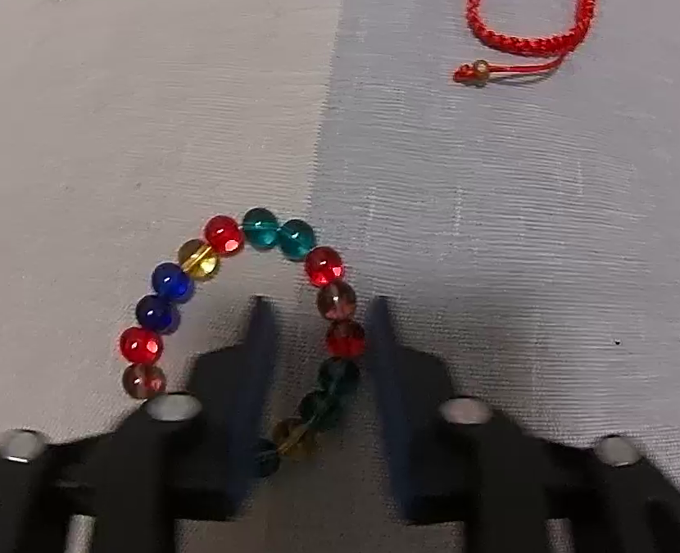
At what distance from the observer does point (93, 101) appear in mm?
139

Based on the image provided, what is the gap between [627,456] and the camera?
69mm

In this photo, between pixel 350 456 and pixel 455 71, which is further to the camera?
pixel 455 71

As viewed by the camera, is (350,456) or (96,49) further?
(96,49)

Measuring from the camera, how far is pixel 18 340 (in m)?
0.12

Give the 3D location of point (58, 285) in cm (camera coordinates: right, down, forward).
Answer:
(-7.9, 0.5, 12.7)

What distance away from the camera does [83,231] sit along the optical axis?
0.13m

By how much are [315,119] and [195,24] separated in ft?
0.18

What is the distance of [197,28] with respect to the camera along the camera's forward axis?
0.14 meters

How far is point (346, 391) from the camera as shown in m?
0.12

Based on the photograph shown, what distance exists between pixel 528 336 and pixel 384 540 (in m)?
0.06

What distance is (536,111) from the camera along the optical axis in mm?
138

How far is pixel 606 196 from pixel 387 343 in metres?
0.08

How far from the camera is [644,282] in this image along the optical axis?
0.416 feet

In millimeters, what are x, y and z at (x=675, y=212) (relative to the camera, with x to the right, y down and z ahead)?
(104, -15, 131)

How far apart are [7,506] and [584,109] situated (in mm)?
171
